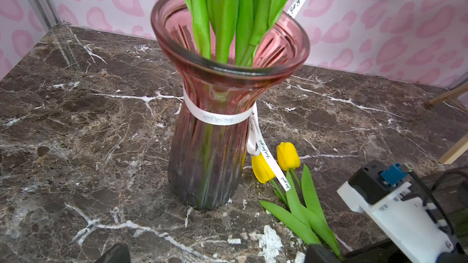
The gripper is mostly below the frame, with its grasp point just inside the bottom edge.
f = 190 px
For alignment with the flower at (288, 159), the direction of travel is right.
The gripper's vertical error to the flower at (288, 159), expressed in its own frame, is 0.065 m down.
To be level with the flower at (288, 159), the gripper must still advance 0.200 m.
